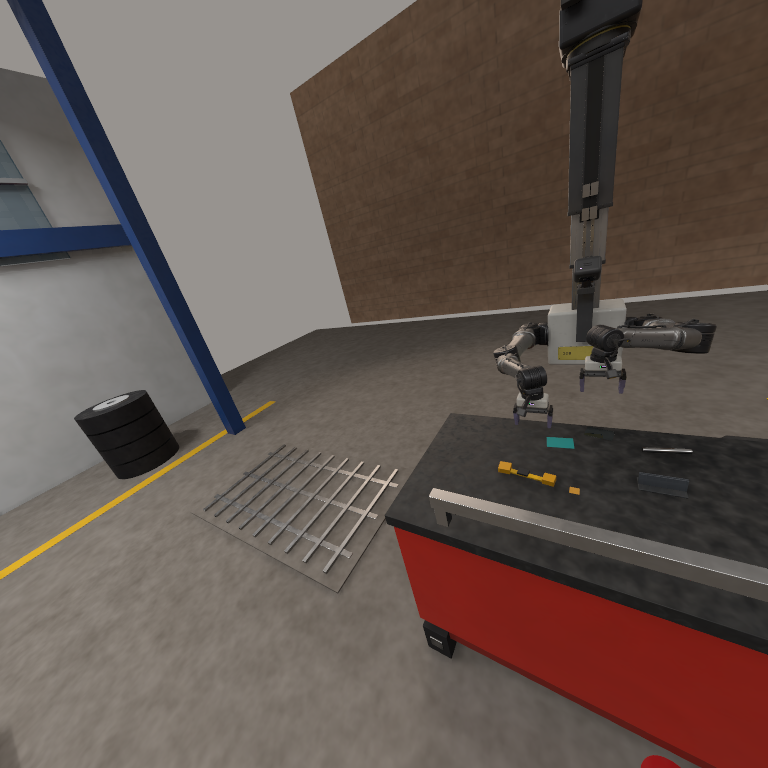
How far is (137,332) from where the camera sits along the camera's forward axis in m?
4.567

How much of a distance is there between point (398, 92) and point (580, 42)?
6.871 meters

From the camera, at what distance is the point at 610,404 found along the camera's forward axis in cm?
290.7

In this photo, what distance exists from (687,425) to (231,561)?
12.198 ft

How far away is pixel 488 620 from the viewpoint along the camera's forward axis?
114.5cm

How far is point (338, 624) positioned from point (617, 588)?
1.486 m

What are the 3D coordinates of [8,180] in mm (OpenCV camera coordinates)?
(-4303, -2332, 3457)

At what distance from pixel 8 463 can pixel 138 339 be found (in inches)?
80.22

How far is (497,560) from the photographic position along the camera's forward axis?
37.10 inches

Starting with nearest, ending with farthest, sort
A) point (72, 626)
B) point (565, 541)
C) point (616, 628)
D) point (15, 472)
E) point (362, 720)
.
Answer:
point (565, 541) → point (616, 628) → point (362, 720) → point (72, 626) → point (15, 472)

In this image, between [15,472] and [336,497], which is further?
[15,472]

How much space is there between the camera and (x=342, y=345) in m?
7.164

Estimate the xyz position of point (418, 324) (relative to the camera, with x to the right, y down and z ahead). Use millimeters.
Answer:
(843, -1455, 7375)

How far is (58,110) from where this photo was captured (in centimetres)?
380.8

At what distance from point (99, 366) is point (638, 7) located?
19.237ft

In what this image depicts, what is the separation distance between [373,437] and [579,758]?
8.128ft

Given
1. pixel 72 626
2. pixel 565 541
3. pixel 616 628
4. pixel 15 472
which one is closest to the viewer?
pixel 565 541

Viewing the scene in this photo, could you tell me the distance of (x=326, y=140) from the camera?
7.193 m

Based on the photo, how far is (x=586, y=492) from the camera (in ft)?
3.428

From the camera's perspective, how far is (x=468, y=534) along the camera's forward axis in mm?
1000

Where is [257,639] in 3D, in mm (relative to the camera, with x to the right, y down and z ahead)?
(-713, 1440, 1700)

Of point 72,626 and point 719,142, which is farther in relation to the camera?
point 719,142

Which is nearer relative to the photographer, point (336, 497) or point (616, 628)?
point (616, 628)
